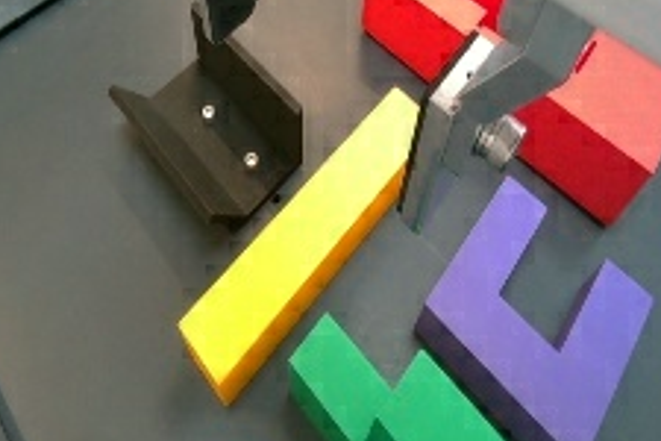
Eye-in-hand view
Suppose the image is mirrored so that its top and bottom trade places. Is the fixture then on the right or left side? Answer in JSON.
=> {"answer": "left"}
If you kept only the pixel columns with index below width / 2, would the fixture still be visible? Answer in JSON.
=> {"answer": "yes"}
